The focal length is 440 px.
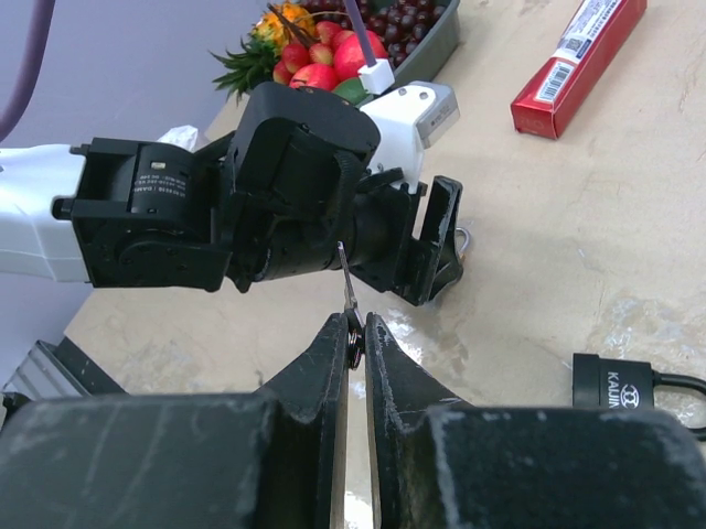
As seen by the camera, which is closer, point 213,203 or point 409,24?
point 213,203

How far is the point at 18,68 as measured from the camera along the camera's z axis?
0.600 meters

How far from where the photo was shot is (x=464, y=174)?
18.33 inches

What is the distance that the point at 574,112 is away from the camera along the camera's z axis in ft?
1.421

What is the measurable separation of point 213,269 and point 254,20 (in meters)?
0.793

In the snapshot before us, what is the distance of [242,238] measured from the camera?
0.245 m

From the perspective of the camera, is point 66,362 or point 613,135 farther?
point 66,362

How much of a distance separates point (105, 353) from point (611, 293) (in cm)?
63.6

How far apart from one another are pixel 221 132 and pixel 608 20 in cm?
60.4

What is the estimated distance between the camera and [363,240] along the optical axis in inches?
11.77

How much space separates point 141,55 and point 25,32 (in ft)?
0.506

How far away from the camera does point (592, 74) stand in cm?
42.8

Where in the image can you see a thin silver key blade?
[348,277]

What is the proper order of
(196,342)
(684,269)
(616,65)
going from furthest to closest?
(196,342)
(616,65)
(684,269)

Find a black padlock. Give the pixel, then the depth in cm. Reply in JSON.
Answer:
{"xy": [618, 386], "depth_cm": 28.5}

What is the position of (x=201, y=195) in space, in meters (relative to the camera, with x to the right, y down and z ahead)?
(-0.088, -0.042, 0.238)

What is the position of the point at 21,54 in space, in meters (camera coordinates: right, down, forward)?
(-0.475, -0.303, 0.599)

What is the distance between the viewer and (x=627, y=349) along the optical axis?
31.6cm

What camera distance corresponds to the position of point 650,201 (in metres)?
0.360
